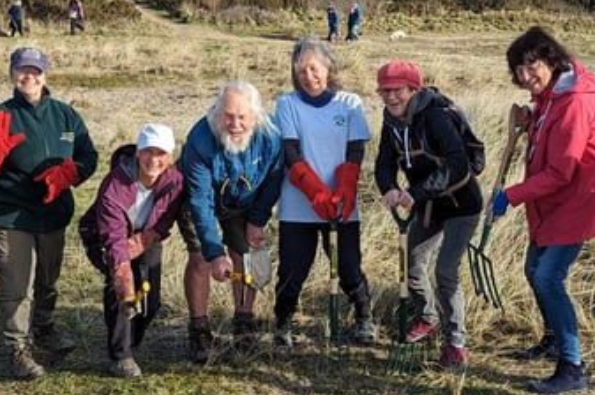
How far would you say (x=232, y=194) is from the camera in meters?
5.17

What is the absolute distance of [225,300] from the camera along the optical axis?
247 inches

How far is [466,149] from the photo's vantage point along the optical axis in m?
5.06

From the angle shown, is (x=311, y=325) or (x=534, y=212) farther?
(x=311, y=325)

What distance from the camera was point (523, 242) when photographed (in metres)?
6.94

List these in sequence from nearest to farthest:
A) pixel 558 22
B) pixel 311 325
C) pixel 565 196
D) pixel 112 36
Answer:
pixel 565 196 → pixel 311 325 → pixel 112 36 → pixel 558 22

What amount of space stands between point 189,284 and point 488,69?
13.9 meters

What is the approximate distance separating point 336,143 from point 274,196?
0.42 m

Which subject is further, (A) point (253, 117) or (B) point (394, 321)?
(B) point (394, 321)

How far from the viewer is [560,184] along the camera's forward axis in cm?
470

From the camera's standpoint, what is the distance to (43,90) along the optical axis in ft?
17.2

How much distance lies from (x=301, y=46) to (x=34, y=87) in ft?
4.48

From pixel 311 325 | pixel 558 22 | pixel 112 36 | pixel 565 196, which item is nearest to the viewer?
pixel 565 196

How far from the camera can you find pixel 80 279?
704cm

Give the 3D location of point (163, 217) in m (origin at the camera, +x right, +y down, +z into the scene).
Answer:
(-0.70, 0.11, 5.18)

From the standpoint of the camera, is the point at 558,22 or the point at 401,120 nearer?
the point at 401,120

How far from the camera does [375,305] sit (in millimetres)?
6190

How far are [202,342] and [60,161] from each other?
1252 millimetres

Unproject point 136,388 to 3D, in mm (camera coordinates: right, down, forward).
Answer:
(-837, 998, 5130)

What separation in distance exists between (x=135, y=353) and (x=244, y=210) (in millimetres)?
1130

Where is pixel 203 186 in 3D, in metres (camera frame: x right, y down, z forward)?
(-0.47, -0.06, 5.05)

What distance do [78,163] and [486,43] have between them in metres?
24.9

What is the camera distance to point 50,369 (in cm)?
545
